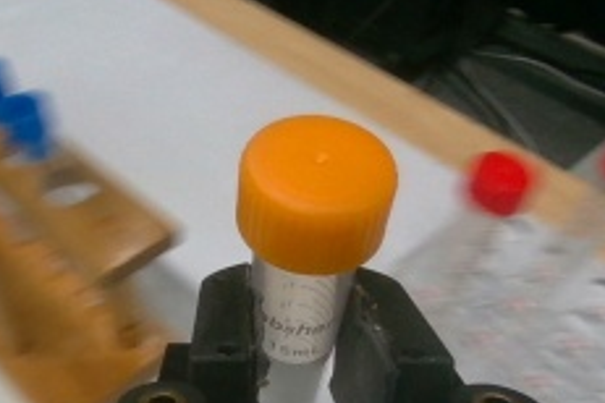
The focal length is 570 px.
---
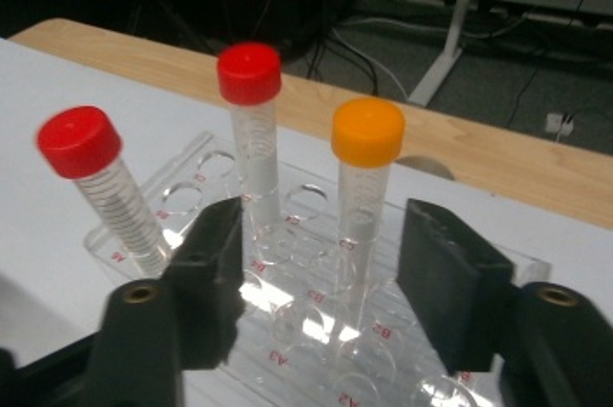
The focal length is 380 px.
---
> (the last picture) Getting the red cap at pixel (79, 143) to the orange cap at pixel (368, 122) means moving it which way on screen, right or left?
right
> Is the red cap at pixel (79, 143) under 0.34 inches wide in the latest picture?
no
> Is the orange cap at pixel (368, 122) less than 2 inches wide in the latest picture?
yes
